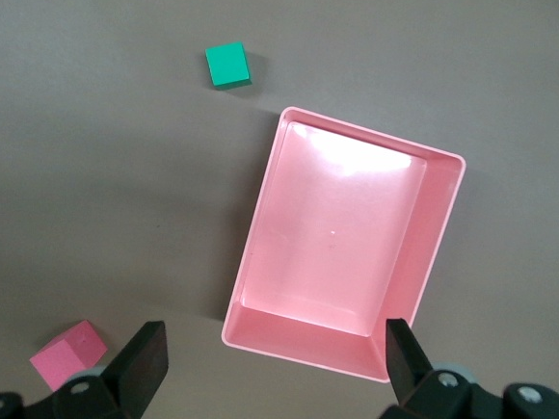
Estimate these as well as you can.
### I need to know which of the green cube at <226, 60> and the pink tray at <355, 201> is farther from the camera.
The pink tray is farther.

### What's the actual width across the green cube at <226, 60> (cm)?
5 centimeters

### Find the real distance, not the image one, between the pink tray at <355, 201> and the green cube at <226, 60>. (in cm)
About 27 centimeters, straight-line.

